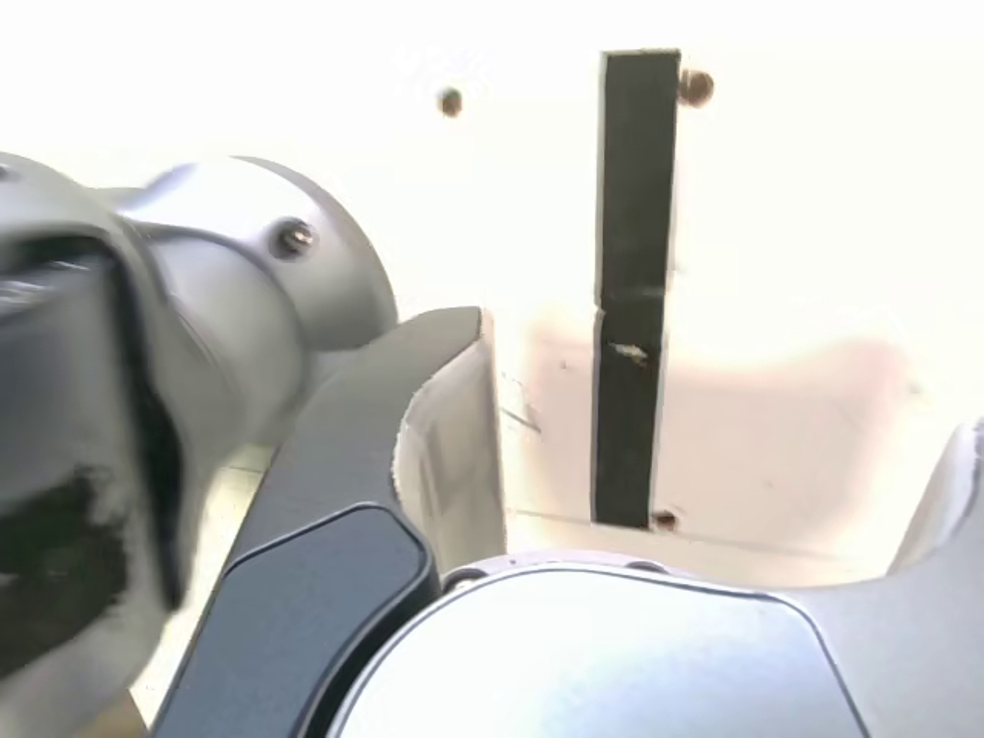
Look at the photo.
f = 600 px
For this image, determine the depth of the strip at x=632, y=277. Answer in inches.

6.8 inches

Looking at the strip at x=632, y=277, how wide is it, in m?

0.019 metres

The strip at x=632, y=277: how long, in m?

0.149 metres

